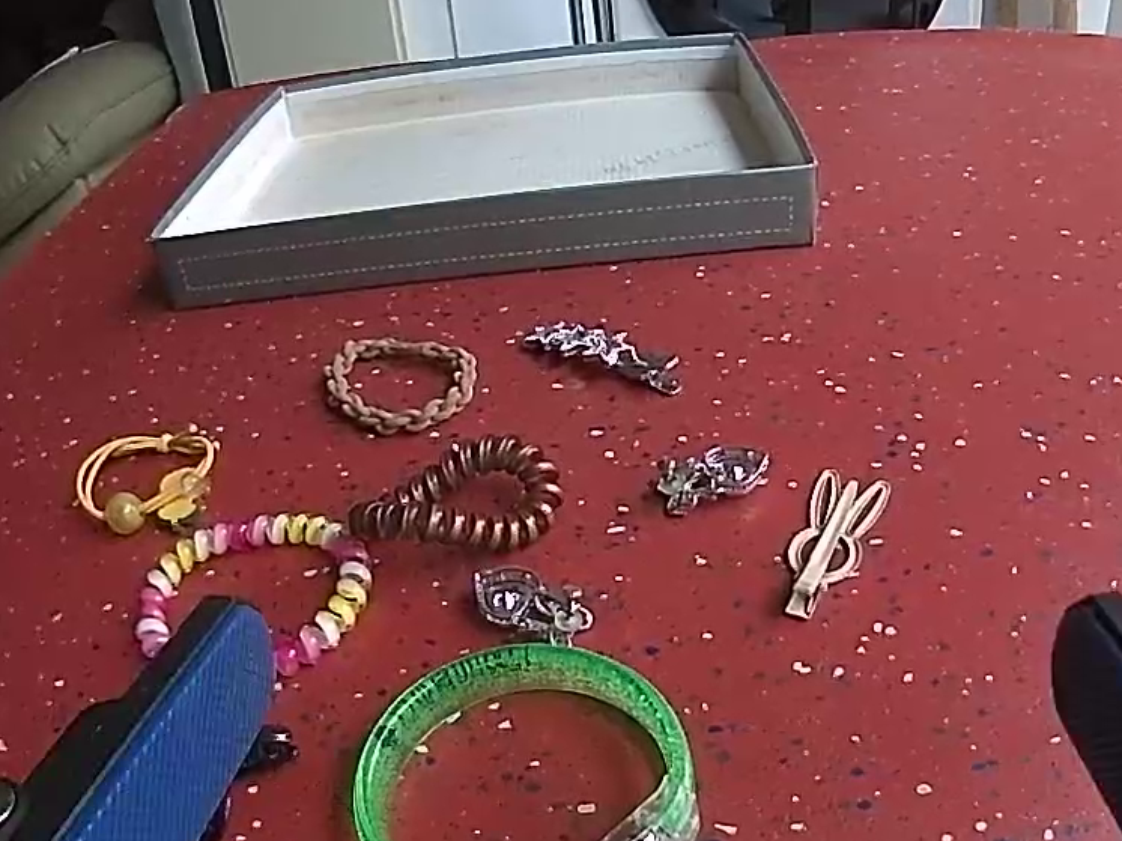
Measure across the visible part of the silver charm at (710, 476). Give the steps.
True span ~ 3.3 cm
Opposite edges: (658, 490), (769, 462)
Apparent span = sqrt((769 - 658)**2 + (490 - 462)**2) = 114 px
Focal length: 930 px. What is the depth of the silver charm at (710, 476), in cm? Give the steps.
Distance = focal length * true span / apparent span = 930 * 3.3 / 114 = 26.9 cm
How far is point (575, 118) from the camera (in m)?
0.53
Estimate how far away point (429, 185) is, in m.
0.46
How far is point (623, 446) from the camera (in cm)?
28.8
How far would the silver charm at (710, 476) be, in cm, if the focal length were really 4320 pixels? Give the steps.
Distance = focal length * true span / apparent span = 4320 * 3.3 / 114 = 125.1 cm
